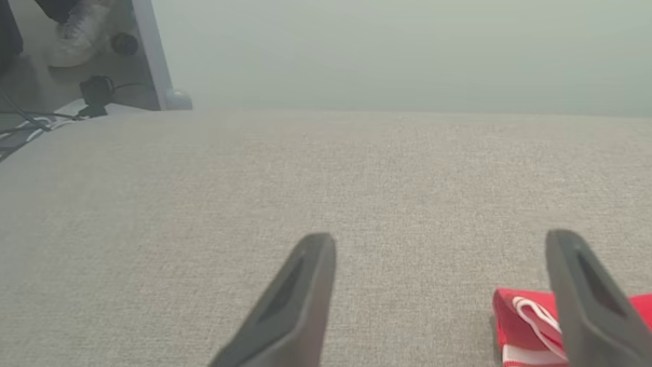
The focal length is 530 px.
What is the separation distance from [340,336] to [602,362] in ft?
0.708

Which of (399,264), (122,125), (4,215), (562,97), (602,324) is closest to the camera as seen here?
(602,324)

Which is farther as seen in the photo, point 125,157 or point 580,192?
point 125,157

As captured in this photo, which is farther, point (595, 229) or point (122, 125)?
point (122, 125)

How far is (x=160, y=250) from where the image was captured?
0.352 m

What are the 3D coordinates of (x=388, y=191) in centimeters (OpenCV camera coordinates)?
(4.4, 0.6, 37.8)

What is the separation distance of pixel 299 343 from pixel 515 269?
0.246 meters

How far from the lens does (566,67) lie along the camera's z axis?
73.7 cm

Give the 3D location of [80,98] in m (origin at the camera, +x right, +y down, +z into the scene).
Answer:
(-0.627, -0.219, 1.564)

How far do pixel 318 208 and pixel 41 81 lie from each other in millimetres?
1627

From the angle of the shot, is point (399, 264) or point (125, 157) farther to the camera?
point (125, 157)

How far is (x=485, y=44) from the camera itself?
0.743 m

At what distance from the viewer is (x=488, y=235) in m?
0.323

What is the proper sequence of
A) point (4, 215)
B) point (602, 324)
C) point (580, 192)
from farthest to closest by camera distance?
point (4, 215) > point (580, 192) > point (602, 324)

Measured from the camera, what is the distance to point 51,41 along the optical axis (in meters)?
1.835

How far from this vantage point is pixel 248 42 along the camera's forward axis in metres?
0.808

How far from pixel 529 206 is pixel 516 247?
0.046 m

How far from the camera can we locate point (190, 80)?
0.861 metres

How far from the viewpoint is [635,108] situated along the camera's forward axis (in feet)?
2.458

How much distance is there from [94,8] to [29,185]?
1.544 metres

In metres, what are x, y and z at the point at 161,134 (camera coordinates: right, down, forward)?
(-0.135, -0.041, 0.492)

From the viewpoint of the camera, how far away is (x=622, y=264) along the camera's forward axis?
286 millimetres

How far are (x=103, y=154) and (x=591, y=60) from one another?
63.4 cm
